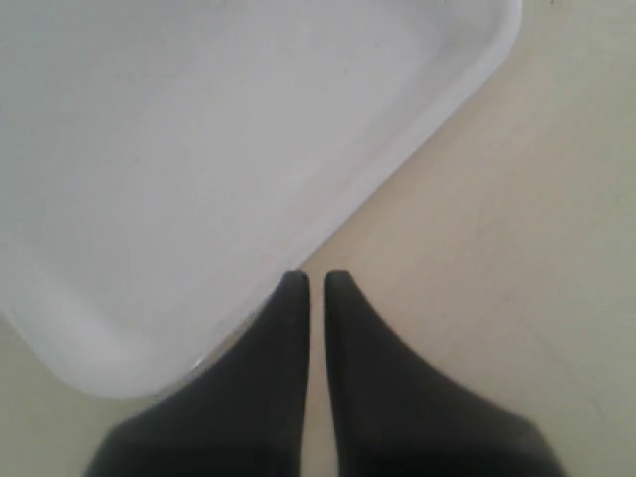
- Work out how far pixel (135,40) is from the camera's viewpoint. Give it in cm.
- approx. 17.0 cm
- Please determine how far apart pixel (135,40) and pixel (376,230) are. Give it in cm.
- approx. 10.5 cm
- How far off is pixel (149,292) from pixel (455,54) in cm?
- approx. 13.1 cm
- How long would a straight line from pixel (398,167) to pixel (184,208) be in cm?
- approx. 7.2 cm
